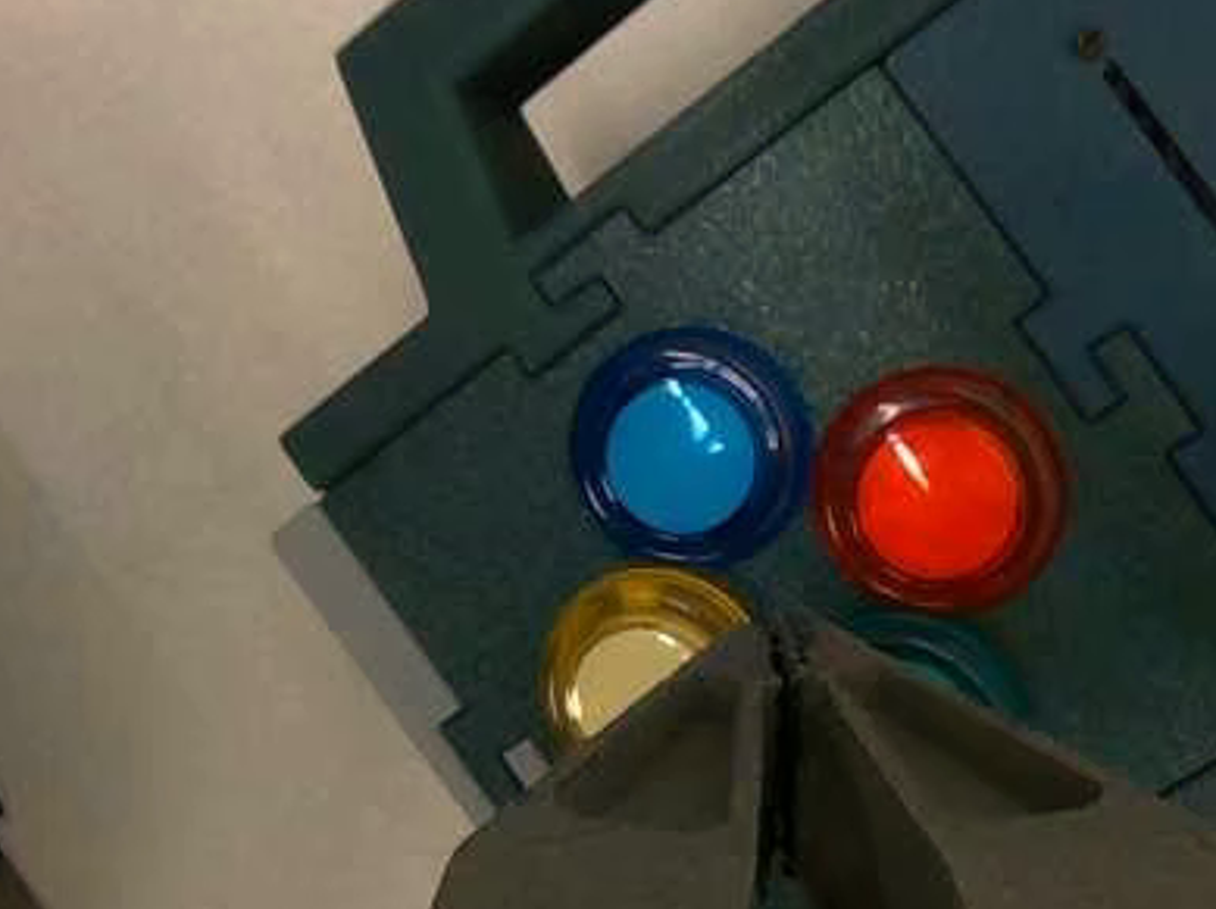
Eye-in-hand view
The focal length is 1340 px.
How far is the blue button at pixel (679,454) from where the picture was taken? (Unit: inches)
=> ~7 in.
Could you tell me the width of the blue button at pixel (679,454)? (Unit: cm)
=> ~2 cm.
